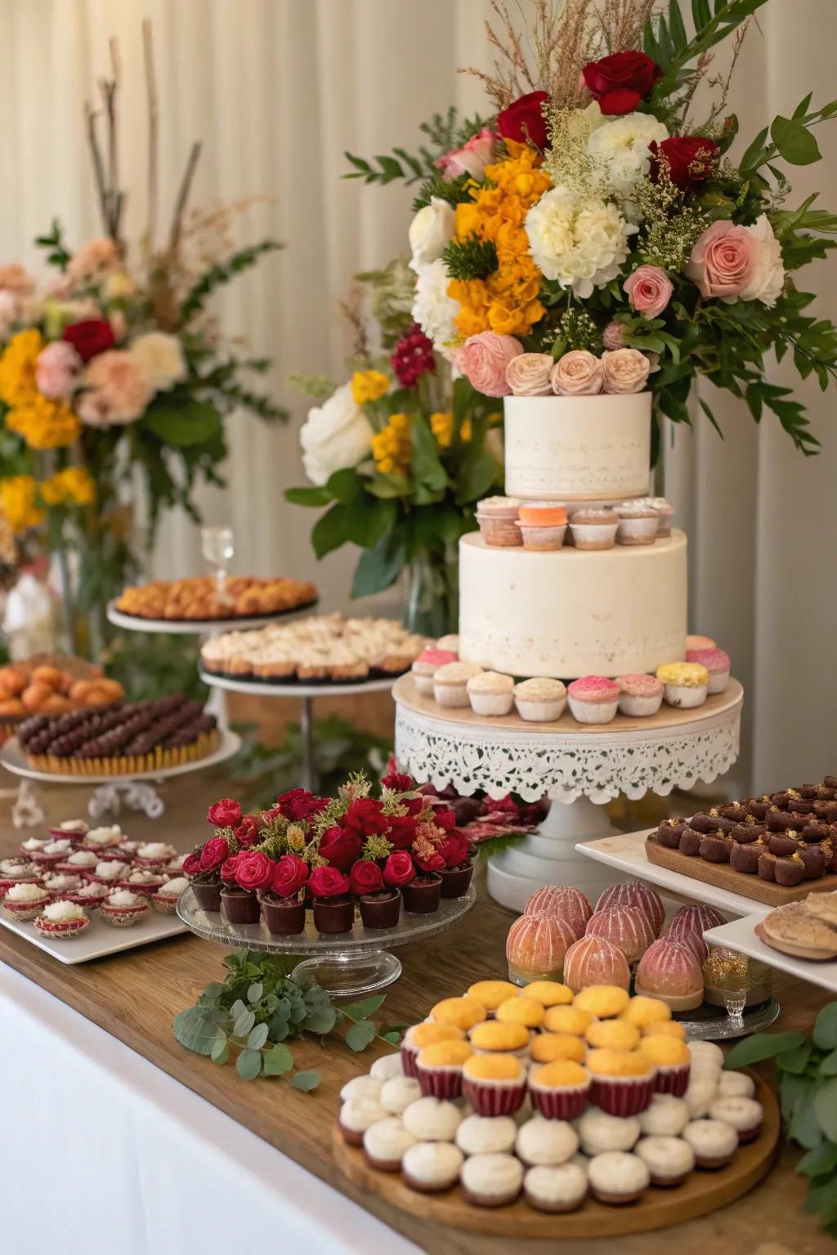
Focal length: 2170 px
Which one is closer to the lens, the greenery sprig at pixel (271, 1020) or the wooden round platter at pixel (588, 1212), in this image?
wooden round platter
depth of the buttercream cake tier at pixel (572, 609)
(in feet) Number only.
7.2
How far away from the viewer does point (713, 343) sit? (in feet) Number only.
7.5
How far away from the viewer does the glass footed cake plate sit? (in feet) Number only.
6.4
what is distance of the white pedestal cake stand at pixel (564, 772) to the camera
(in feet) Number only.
7.0
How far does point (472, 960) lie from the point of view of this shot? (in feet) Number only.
7.1
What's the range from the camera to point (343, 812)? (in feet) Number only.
6.7
